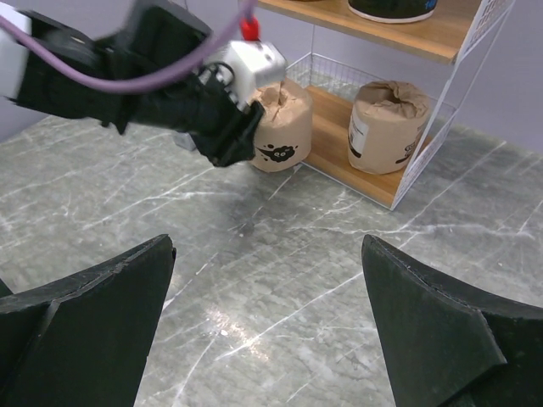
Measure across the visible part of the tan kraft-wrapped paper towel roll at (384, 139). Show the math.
Real span ≈ 14.2 cm
Opposite edges: (377, 173), (397, 81)
Apparent span = sqrt((397 - 377)^2 + (173 - 81)^2) = 94 px
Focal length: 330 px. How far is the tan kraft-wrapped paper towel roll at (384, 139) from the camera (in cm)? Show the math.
Distance from the camera = focal length * real span / apparent span = 330 * 14.2 / 94 = 49.9 cm
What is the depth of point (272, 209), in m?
0.525
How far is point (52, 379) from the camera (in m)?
0.072
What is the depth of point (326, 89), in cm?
72.4
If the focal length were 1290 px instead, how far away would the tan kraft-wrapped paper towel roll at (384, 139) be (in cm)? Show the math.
Distance from the camera = focal length * real span / apparent span = 1290 * 14.2 / 94 = 194.9 cm
